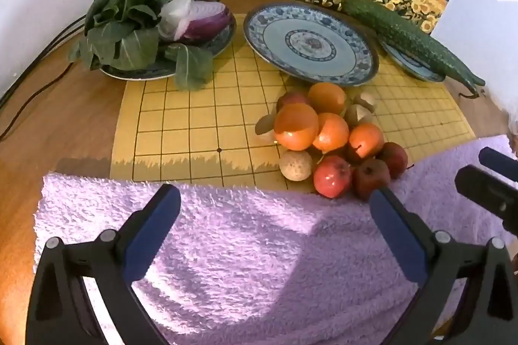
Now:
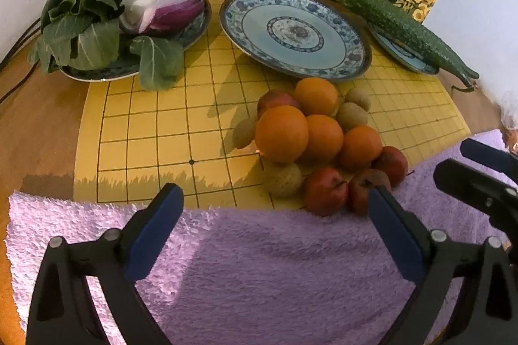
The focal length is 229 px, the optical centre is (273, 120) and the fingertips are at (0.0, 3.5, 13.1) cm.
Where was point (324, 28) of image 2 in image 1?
[336, 40]
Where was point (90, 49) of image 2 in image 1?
[132, 52]
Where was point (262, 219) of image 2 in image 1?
[278, 198]
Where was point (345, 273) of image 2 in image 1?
[349, 250]
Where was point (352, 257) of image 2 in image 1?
[355, 237]
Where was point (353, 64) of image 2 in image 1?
[361, 72]
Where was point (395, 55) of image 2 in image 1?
[403, 64]
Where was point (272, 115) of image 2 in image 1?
[288, 111]
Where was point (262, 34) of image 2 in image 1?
[281, 45]
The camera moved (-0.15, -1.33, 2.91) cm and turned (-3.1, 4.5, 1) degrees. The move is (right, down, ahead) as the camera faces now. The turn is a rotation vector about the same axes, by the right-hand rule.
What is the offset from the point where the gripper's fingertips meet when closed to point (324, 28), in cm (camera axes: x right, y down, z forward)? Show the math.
Same point in image 1: (336, 40)
Lens distortion: small
Corrected for the turn = (336, 40) rotated by (3.1, -4.5, -1) degrees = (317, 26)
Shift in x = 317 - 324 = -7 px, too small to triangulate
Depth by eye ≈ 27.3 cm
Right of the camera ≈ 6.5 cm
Down from the camera ≈ -11.9 cm
From the fingertips = (right, down, depth) - fingertips = (6.5, -11.9, 27.3) - (0.0, 3.5, 13.1) = (6.5, -15.4, 14.2) cm
If I closed now, would that point be between the fingertips? no
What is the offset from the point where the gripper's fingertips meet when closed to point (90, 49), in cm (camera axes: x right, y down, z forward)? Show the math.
Same point in image 1: (132, 52)
Lens distortion: too large to triangulate
Depth by eye ≈ 12.2 cm
Right of the camera ≈ -13.4 cm
Down from the camera ≈ -5.2 cm
From the fingertips = (right, down, depth) - fingertips = (-13.4, -5.2, 12.2) - (0.0, 3.5, 13.1) = (-13.4, -8.7, -0.9) cm
If I closed now, would that point be between the fingertips? no
